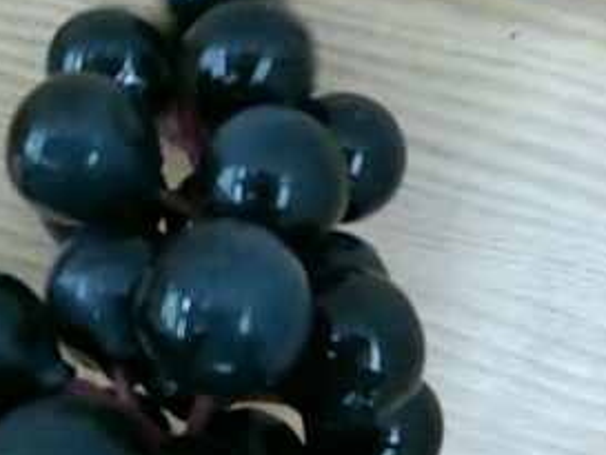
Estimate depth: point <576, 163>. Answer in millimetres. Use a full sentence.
The range from the camera to point <576, 163> is 185 mm.

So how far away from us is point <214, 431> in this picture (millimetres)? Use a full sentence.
The distance between the lens and point <214, 431> is 112 mm.

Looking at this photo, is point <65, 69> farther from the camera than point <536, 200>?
no

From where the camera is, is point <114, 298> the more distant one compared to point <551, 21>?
no

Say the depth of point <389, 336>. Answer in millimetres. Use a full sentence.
The depth of point <389, 336> is 112 mm.

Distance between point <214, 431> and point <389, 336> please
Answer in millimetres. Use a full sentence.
Point <389, 336> lies at a distance from point <214, 431> of about 26 mm.

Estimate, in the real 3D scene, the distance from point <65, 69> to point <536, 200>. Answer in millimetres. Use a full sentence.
A string stretched from point <65, 69> to point <536, 200> would measure 104 mm.

